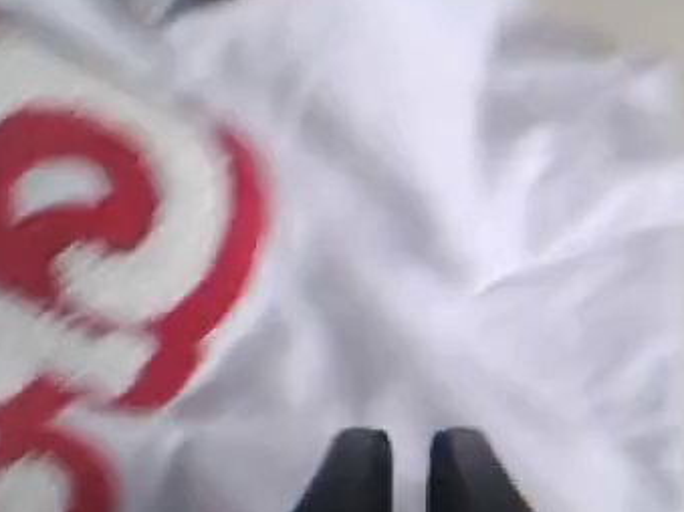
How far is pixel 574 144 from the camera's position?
11.97 inches

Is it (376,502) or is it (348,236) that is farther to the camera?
(348,236)

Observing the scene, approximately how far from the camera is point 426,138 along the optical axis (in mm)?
291

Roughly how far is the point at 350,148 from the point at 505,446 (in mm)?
95

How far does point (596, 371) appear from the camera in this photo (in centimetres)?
29.1

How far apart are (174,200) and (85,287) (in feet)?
0.104

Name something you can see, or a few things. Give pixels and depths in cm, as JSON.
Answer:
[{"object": "sleeve", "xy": [574, 244], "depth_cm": 29.7}]

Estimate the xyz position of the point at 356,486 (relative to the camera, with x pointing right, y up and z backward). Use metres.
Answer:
(0.001, -0.023, -0.099)

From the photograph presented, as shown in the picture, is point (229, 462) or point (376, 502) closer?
point (376, 502)

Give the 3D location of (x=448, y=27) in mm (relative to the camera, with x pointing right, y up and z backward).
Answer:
(32, 70, -299)

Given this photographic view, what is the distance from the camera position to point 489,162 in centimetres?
29.5

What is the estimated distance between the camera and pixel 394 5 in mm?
292

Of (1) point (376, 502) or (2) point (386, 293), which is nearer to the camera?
(1) point (376, 502)

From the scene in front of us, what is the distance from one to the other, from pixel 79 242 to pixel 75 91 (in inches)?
1.60

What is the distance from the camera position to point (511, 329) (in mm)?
287

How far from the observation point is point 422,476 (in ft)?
0.886

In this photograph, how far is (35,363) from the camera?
0.250m

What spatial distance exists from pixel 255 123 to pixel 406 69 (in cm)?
5.0
